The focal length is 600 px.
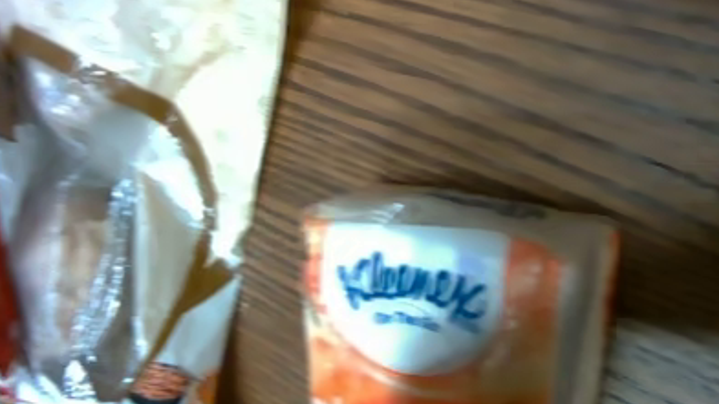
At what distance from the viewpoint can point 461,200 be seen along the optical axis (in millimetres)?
107

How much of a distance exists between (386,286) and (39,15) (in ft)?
0.300

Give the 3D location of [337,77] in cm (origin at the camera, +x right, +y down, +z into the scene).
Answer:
(-0.4, -2.6, 12.8)

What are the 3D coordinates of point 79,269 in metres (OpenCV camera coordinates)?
(-0.070, 0.017, 0.158)

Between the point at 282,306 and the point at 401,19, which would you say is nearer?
the point at 401,19

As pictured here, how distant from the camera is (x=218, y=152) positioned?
144 millimetres

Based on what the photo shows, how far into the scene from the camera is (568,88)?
99 mm

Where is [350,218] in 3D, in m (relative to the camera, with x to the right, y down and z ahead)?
(-0.001, 0.003, 0.104)

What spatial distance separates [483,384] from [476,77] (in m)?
0.055

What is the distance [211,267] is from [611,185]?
0.349ft

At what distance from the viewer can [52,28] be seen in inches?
5.07

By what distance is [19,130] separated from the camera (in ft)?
0.502

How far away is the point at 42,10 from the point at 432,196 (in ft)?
0.285

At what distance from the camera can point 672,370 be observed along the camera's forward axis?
9.9cm

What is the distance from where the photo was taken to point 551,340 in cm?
8.8

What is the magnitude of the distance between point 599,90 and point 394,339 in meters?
0.054

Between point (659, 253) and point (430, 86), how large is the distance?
5.2cm

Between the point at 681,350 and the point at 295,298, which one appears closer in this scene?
the point at 681,350

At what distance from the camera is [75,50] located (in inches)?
5.09

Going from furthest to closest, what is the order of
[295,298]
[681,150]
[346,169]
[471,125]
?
1. [295,298]
2. [346,169]
3. [471,125]
4. [681,150]

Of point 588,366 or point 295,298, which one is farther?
point 295,298

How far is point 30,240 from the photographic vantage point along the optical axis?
0.160 m

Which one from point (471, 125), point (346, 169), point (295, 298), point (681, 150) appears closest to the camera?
point (681, 150)
